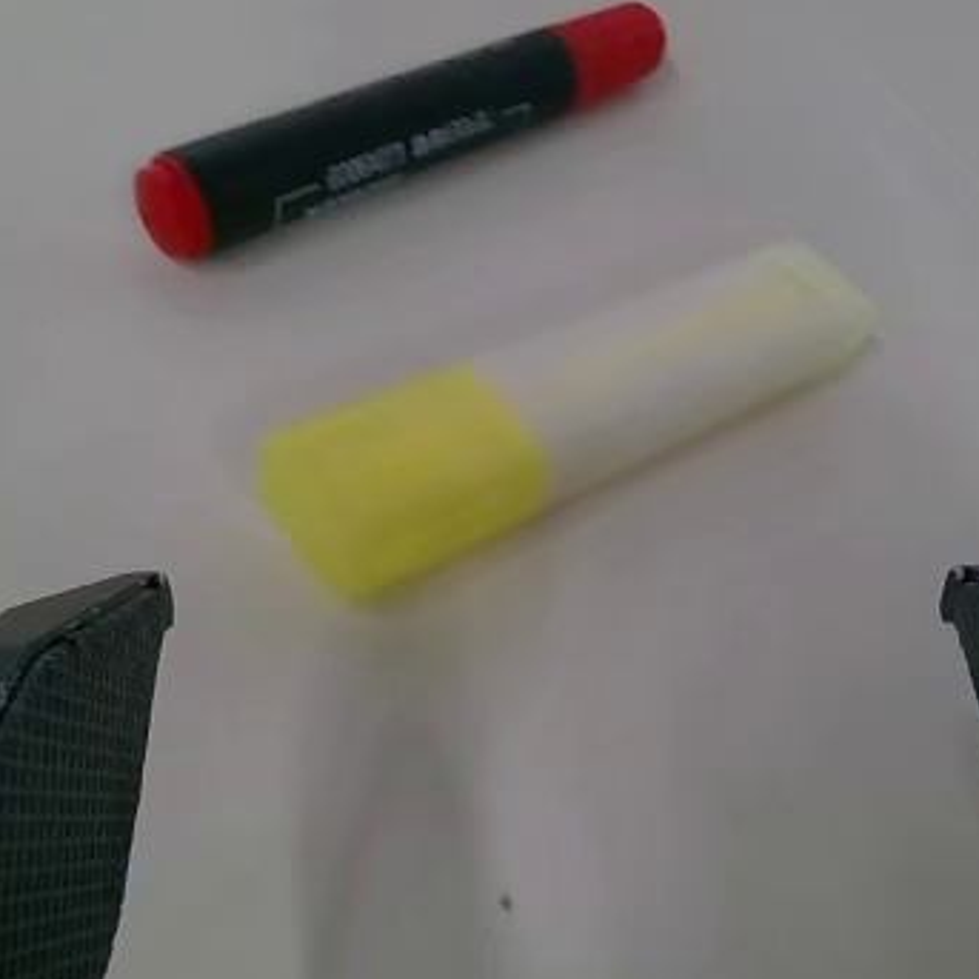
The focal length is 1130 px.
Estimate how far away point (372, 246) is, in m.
0.211
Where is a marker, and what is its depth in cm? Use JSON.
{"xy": [403, 127], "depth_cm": 20.4}
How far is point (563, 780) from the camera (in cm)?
14.7
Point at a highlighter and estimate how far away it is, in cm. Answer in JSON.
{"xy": [560, 412], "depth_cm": 16.6}
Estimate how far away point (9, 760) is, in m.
0.068
